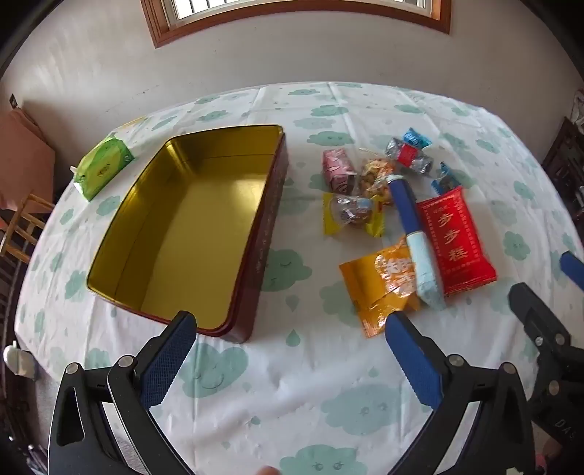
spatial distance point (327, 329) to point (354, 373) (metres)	0.043
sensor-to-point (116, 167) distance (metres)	0.323
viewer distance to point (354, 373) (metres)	0.151
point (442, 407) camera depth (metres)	0.042
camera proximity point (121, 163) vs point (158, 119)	point (121, 163)
